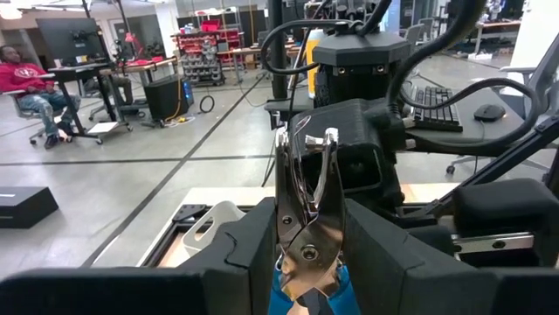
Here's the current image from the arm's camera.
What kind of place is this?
A robotics lab or workshop
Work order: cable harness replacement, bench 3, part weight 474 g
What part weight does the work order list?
The work order lists a part weight of 474 g.
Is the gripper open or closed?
The gripper looks closed around the metal tool.
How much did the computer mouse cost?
Can't tell from a photo
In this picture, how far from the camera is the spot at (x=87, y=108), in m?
~4.28 m
